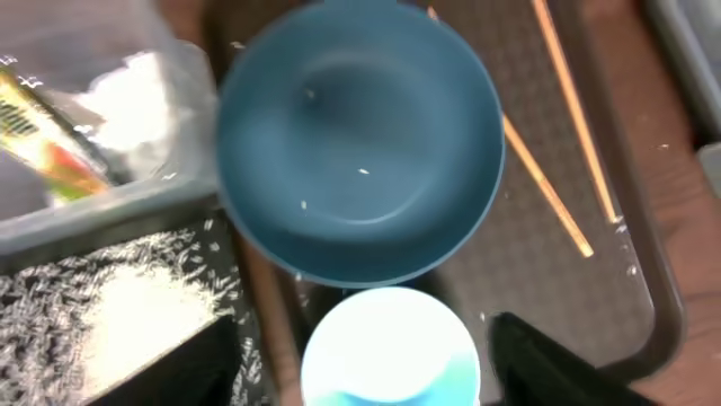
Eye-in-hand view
**Question:** Depth reading at the light-blue bowl seen at (388, 352)?
A: 28 cm B: 65 cm C: 43 cm D: 18 cm
**Answer:** A

**Question:** How far is the black tray seen at (101, 305) to the white tissue seen at (128, 91)?
A: 177 cm B: 37 cm C: 81 cm D: 17 cm
**Answer:** D

**Question:** How far off is the yellow-green wrapper seen at (46, 142) from the big dark-blue bowl seen at (361, 147)?
A: 22 cm B: 37 cm
**Answer:** A

**Question:** From point (564, 276), how far is the light-blue bowl seen at (388, 352)?
A: 65 cm B: 15 cm C: 31 cm D: 133 cm
**Answer:** B

**Question:** Need the farther of the yellow-green wrapper seen at (46, 142) and the black tray seen at (101, 305) from the camera.
A: the black tray B: the yellow-green wrapper
**Answer:** A

**Question:** Measure the straight-line distance from point (278, 65) to point (370, 70).
A: 4 cm B: 13 cm C: 23 cm D: 7 cm
**Answer:** D

**Question:** What distance is point (533, 118) from the camera at?
A: 30 cm B: 13 cm C: 19 cm
**Answer:** A

**Question:** I want to know how far the white tissue seen at (128, 91) is from the camera.
A: 15 cm B: 8 cm C: 26 cm
**Answer:** C

